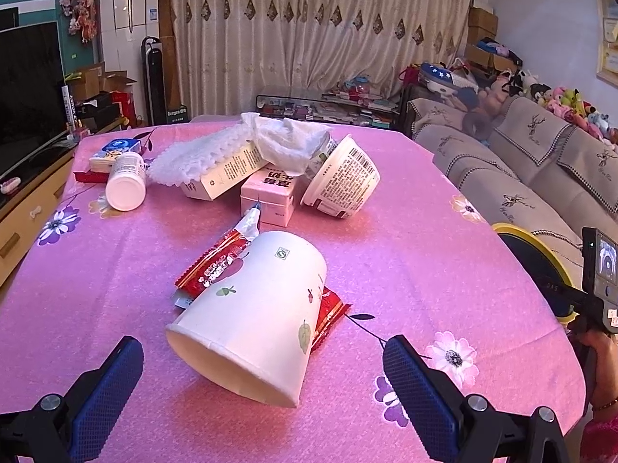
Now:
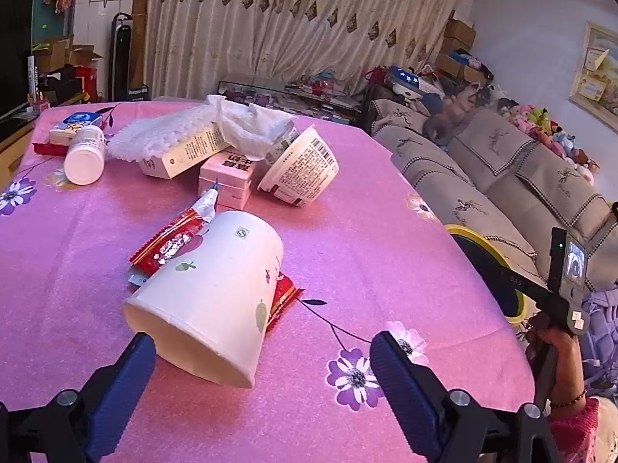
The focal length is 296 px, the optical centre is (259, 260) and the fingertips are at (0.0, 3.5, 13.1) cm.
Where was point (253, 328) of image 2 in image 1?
[295, 349]
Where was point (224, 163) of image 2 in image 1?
[264, 181]
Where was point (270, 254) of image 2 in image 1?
[313, 272]
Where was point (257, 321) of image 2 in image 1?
[301, 341]
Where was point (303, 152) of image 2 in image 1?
[342, 163]
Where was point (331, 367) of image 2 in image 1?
[379, 383]
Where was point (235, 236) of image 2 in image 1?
[276, 257]
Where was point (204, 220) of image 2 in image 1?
[247, 240]
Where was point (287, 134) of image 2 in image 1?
[324, 146]
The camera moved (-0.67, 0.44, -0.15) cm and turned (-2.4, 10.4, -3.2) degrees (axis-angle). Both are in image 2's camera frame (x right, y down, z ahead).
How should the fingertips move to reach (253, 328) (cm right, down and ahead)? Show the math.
In image 1: (295, 349)
Lens distortion: too large to triangulate
Depth by eye ≈ 14.9 cm
Right of the camera = (x − centre x) × depth ÷ focal length = (253 − 259) × 14.9 ÷ 296 = -0.3 cm
Down from the camera = (y − centre y) × depth ÷ focal length = (328 − 260) × 14.9 ÷ 296 = 3.4 cm
From the fingertips = (right, down, depth) − fingertips = (-0.3, 3.4, 14.9) − (0.0, 3.5, 13.1) = (-0.3, -0.1, 1.8) cm
Between the fingers? no
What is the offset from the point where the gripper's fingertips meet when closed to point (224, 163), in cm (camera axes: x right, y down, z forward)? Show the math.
In image 1: (264, 181)
Lens distortion: too large to triangulate
Depth by eye ≈ 28.2 cm
Right of the camera ≈ -3.5 cm
Down from the camera ≈ -9.6 cm
From the fingertips = (right, down, depth) − fingertips = (-3.5, -9.6, 28.2) − (0.0, 3.5, 13.1) = (-3.5, -13.1, 15.1) cm
Between the fingers? no
